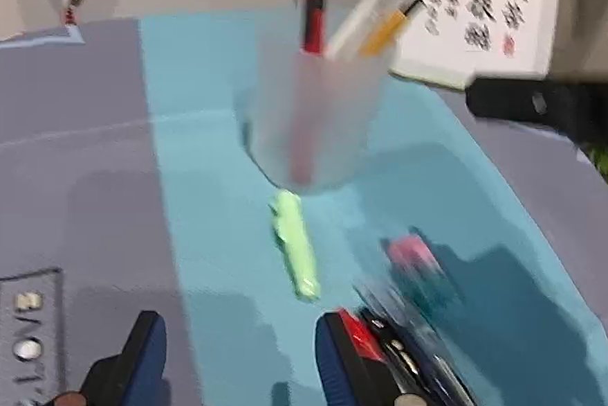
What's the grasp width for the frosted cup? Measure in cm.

7.0

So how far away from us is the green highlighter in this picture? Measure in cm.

22.6

